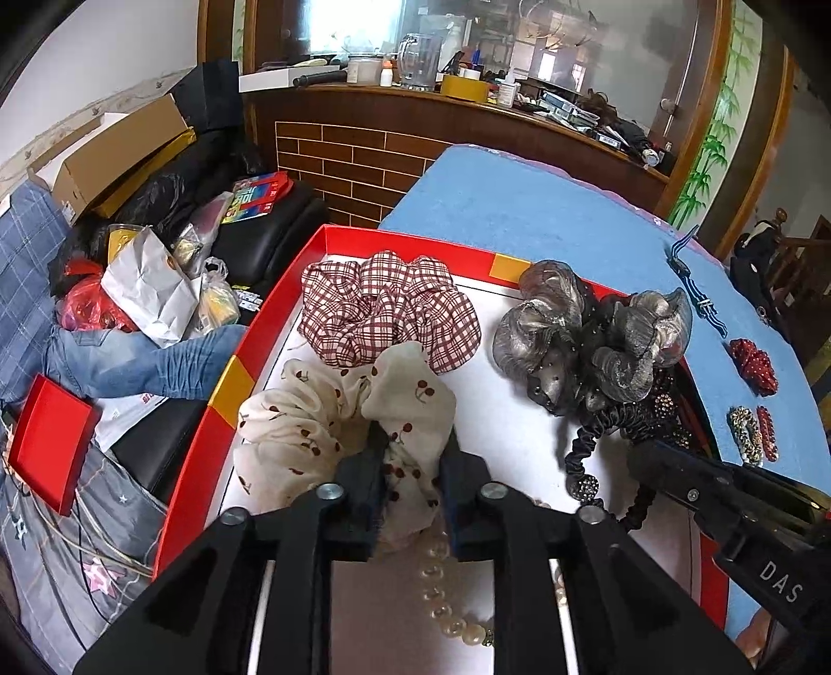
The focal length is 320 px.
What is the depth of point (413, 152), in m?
0.66
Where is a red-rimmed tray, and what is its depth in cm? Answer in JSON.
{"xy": [224, 383], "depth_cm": 11.2}
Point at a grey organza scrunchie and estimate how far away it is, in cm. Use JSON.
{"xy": [582, 332], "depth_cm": 13.6}
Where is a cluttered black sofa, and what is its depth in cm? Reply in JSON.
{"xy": [260, 228], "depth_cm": 67.9}
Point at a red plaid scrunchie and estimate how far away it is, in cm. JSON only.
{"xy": [385, 306], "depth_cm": 14.5}
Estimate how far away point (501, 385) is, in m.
0.16
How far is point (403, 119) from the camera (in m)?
0.61
